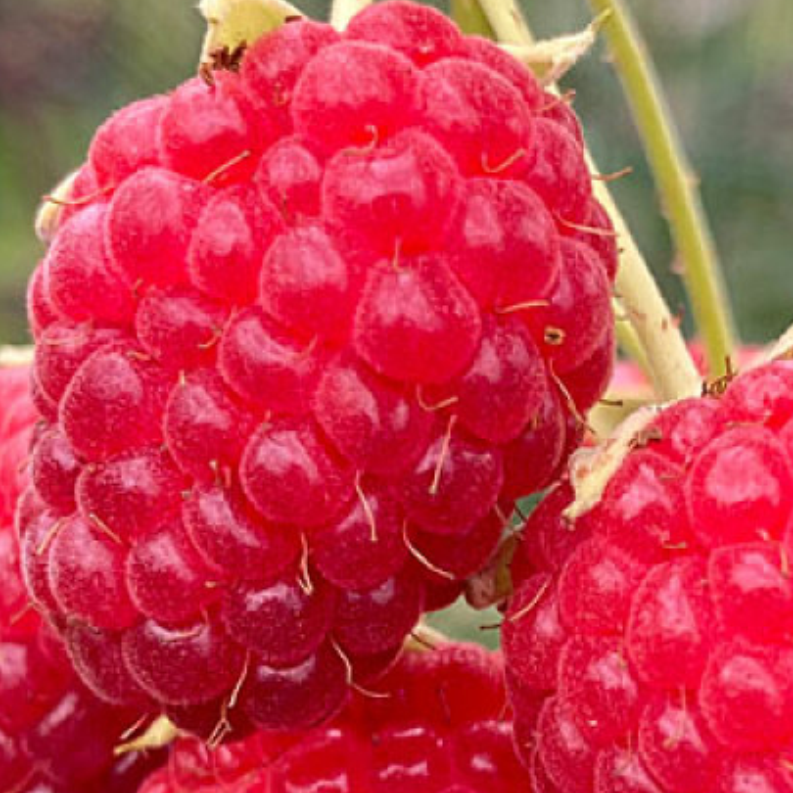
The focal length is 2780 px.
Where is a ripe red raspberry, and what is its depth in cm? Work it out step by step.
Pixel: (308, 361)
Opposite edges: (132, 701), (472, 38)
Size in pixels = sqrt((472 - 132)^2 + (701 - 38)^2) = 745 px
Real size: about 2.6 cm
Depth = focal length * real size / size in pixels = 2780 * 2.6 / 745 = 9.7 cm
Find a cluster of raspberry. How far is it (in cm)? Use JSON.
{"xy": [633, 727], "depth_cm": 9.7}
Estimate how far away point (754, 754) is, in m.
0.10
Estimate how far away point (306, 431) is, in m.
0.09
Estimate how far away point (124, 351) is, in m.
0.10
